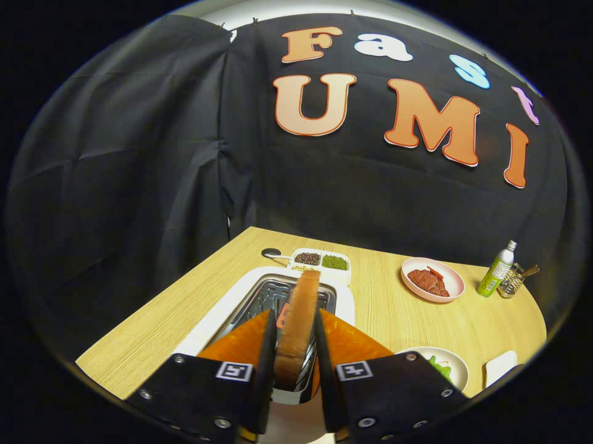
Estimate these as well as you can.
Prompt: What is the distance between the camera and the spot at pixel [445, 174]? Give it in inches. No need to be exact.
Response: 22 in

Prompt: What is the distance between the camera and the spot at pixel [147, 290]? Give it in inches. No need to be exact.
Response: 25 in

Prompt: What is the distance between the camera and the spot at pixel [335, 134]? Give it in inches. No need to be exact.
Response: 26 in

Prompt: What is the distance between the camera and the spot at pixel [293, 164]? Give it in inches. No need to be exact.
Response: 31 in

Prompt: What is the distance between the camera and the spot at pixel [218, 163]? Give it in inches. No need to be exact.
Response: 32 in

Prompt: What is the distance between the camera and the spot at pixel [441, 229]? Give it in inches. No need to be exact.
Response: 25 in

